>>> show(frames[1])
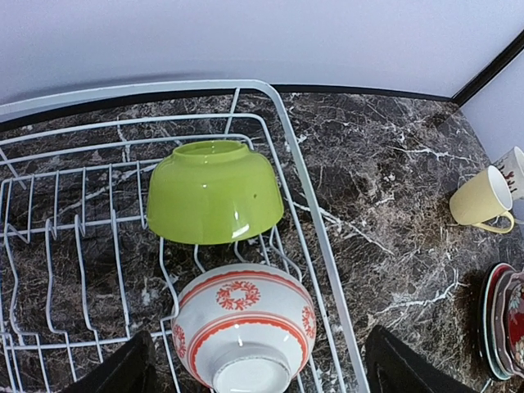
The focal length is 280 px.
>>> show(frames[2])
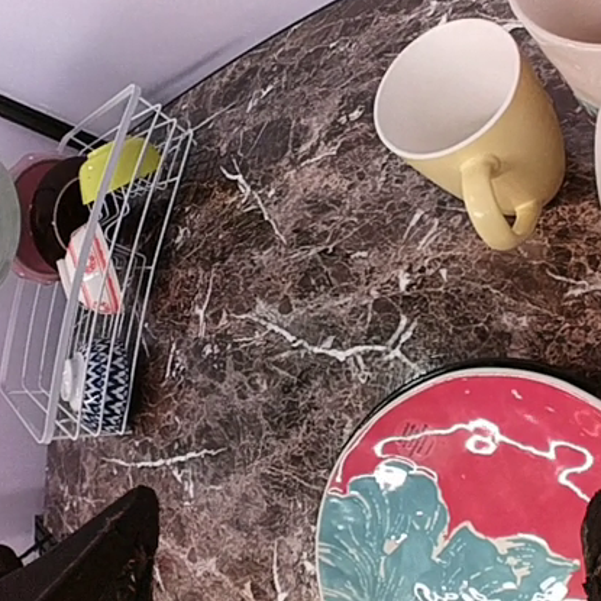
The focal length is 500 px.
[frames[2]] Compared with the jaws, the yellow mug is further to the right in the image.
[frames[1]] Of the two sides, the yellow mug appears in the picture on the right.
